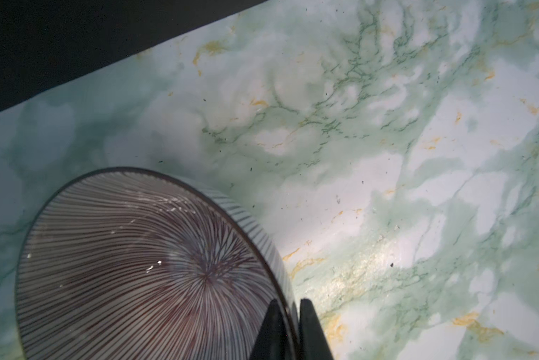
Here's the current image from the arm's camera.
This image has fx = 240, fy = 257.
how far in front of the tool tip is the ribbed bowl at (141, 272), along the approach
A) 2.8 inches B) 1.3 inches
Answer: B
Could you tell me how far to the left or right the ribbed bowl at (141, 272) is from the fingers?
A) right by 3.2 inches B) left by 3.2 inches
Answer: B
